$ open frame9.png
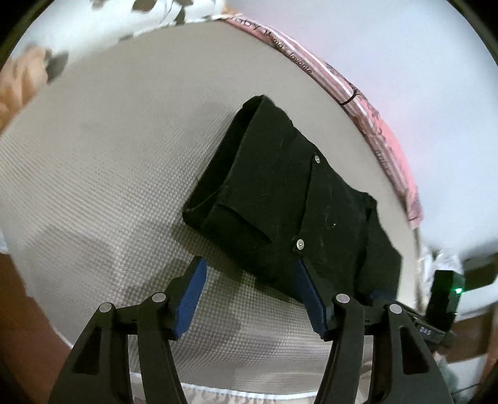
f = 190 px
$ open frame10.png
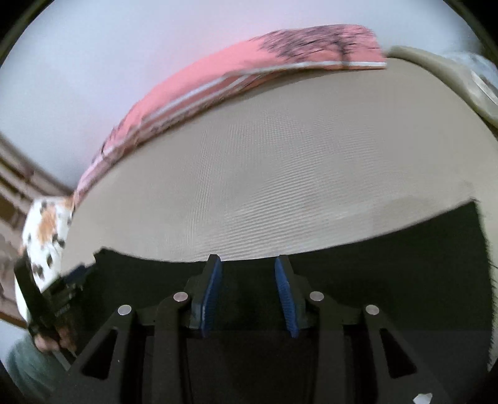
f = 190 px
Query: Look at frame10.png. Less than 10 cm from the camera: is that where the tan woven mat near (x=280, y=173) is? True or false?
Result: false
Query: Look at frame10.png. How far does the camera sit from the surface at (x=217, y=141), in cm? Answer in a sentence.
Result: It's roughly 25.4 cm from the lens.
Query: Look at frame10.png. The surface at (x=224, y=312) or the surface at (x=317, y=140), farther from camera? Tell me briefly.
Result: Looks like the surface at (x=317, y=140).
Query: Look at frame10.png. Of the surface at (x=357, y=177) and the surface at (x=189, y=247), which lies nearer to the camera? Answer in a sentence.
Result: It's the surface at (x=357, y=177).
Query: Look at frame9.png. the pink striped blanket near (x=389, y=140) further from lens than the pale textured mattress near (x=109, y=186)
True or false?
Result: true
